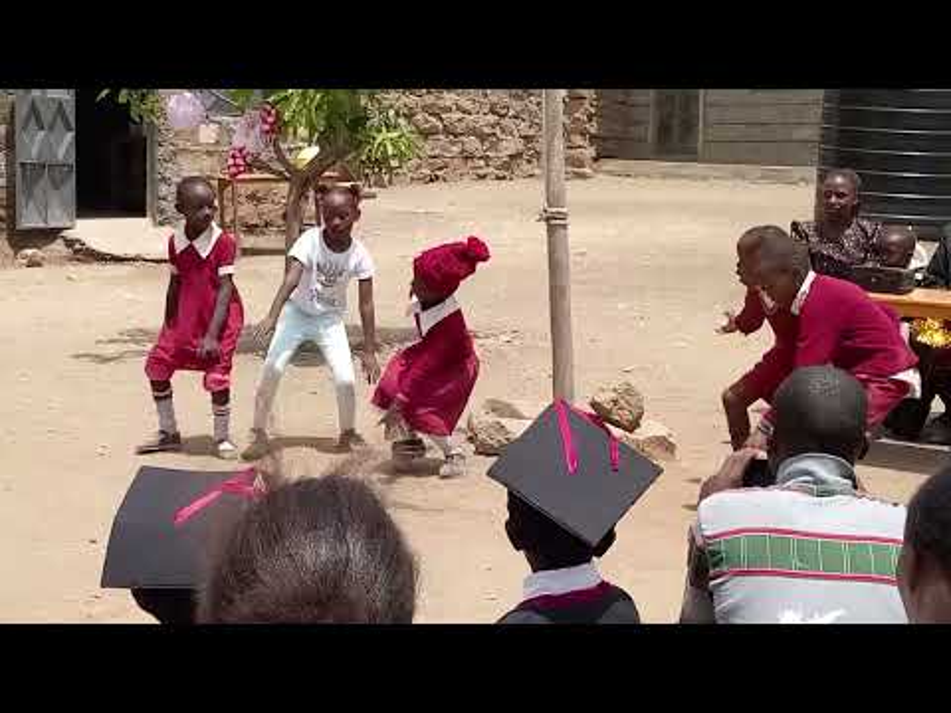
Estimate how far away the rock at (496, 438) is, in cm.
732.8
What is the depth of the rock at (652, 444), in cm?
727.0
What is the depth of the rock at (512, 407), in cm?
777.0
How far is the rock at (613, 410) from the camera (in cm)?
737.5
